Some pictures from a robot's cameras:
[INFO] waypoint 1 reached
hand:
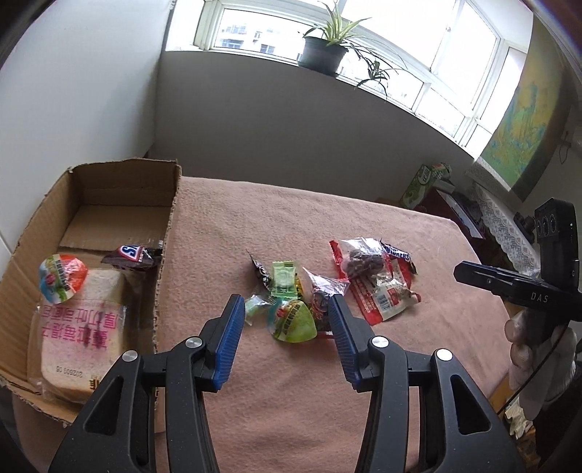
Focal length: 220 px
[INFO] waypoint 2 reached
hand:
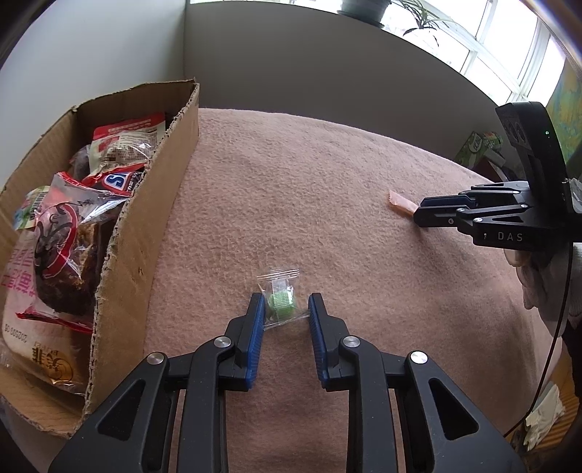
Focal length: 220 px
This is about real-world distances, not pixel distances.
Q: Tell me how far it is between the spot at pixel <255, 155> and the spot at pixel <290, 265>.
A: 0.114 metres
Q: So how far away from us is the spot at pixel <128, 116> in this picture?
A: 0.165 metres
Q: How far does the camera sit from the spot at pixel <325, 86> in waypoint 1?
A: 0.586 metres
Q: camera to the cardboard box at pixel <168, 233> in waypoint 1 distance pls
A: 0.154 metres
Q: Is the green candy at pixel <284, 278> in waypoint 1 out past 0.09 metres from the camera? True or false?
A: True
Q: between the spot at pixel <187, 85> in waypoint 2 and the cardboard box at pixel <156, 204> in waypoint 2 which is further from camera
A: The spot at pixel <187, 85> in waypoint 2
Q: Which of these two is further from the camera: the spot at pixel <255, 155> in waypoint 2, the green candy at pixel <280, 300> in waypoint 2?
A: The spot at pixel <255, 155> in waypoint 2
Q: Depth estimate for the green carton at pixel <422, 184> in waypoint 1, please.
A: 0.885 metres
